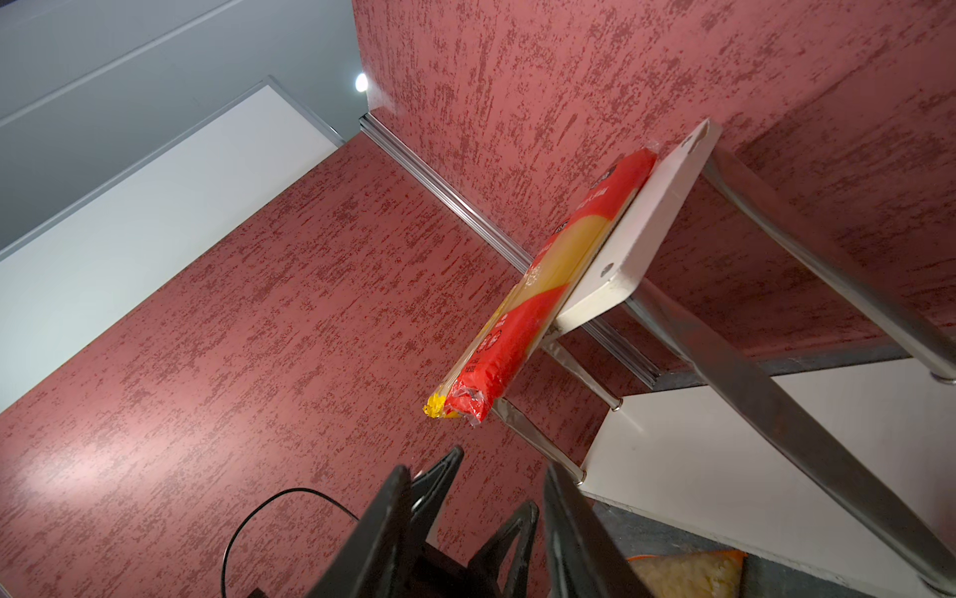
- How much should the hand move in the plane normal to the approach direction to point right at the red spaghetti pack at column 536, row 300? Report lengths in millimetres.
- 56 mm to the right; 44 mm down
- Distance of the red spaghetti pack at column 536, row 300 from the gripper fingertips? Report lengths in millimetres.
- 197 mm
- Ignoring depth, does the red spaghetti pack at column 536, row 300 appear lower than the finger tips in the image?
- no
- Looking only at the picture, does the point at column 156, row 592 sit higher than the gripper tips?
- no
